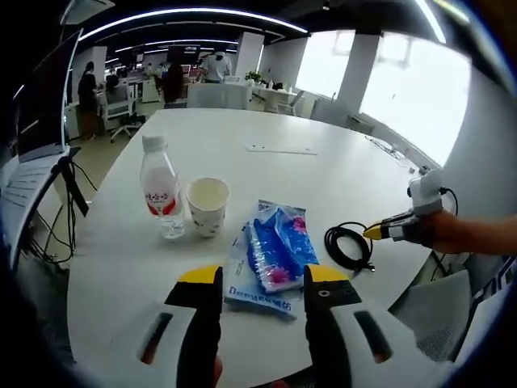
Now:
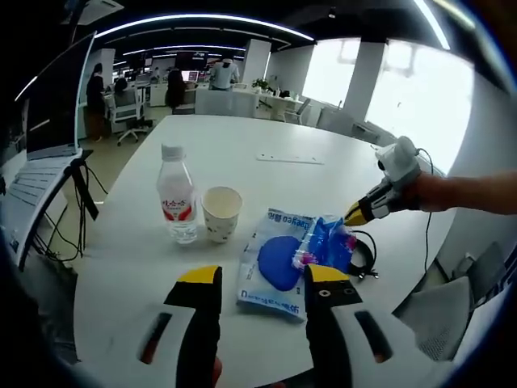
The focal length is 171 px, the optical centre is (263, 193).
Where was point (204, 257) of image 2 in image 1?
[192, 252]
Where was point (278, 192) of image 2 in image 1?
[269, 183]
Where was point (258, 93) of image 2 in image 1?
[251, 85]
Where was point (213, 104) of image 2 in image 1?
[205, 97]
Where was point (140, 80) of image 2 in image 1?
[131, 76]
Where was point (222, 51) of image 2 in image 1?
[214, 44]
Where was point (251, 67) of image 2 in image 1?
[244, 60]
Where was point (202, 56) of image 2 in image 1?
[194, 50]
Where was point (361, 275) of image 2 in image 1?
[357, 268]
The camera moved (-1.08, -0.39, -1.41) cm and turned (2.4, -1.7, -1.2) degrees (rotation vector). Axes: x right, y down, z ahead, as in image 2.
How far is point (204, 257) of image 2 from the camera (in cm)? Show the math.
Same point in image 1: (192, 252)
Lens distortion: too large to triangulate
Depth ≈ 25.6 cm
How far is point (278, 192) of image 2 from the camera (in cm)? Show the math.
Same point in image 1: (269, 183)
Lens distortion: small
With the camera's turn undone = (269, 183) rotated by (-2.4, 1.7, 1.2) degrees = (274, 190)
Parallax in x = 274 − 278 = -4 px, too small to triangulate
Depth ≈ 44.5 cm
